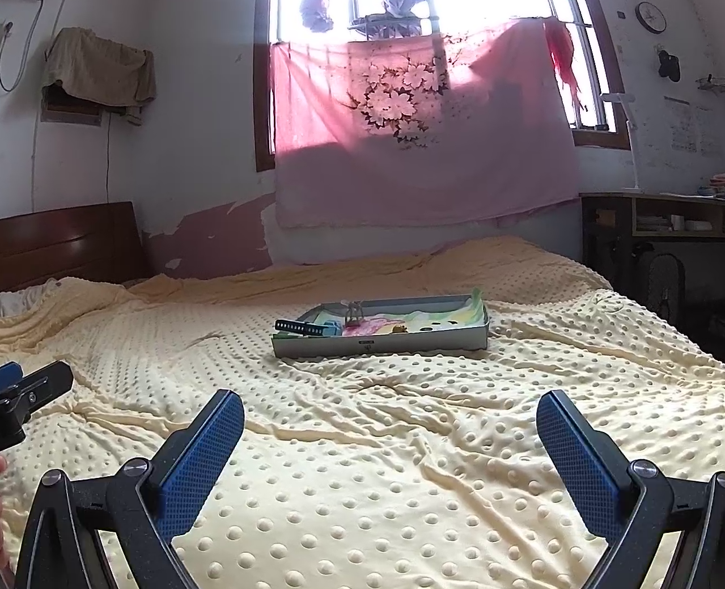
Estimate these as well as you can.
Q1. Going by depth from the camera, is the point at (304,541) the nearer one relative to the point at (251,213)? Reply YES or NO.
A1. YES

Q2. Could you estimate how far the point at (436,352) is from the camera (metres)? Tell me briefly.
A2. 0.49 m from the camera.

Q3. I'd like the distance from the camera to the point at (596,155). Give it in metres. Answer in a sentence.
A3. Its depth is about 1.20 m.

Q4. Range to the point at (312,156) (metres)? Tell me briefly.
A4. Around 1.48 m.

